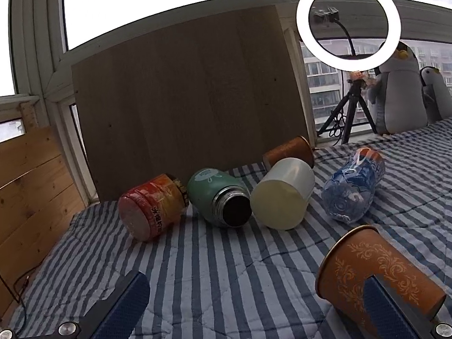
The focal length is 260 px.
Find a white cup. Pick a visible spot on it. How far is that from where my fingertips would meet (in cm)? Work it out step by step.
Where the fingertips would meet: at (256, 264), depth ≈ 13.1 cm
White cup: at (280, 199), depth ≈ 32.6 cm
Ahead = object depth − fingertip depth = 32.6 − 13.1 = 19.5 cm
Right of the fingertips ≈ 2.9 cm
Down from the fingertips ≈ -3.1 cm
Straight-line distance = √(ahead² + right² + down²) = √(19.5² + 2.9² + (-3.1)²) = 20.0 cm
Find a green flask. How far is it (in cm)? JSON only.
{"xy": [218, 195], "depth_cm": 34.8}
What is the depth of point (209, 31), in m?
0.523
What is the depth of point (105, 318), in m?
0.071
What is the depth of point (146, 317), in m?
0.230
